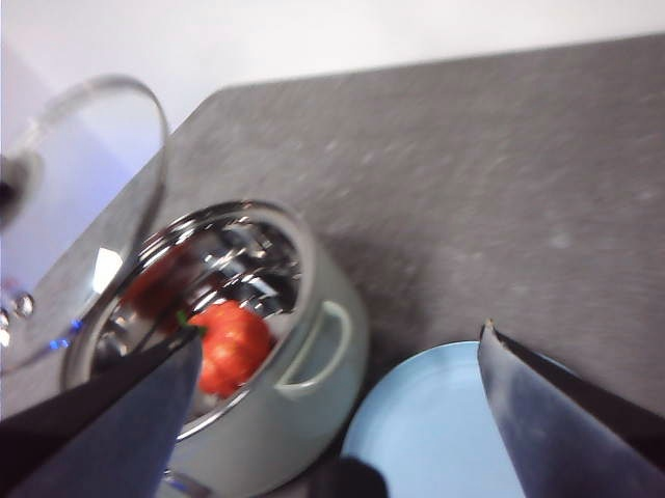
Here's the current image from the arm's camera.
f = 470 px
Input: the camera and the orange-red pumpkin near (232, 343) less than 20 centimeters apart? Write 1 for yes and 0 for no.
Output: 0
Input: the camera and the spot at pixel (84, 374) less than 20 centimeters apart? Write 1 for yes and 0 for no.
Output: 0
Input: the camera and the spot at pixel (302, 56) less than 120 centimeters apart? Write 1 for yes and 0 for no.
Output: 1
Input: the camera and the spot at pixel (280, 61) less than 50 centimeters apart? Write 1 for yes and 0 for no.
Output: 0
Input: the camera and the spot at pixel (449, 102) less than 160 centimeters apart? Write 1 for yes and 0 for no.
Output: 1
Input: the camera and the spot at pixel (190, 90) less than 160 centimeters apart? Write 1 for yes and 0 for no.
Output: 1
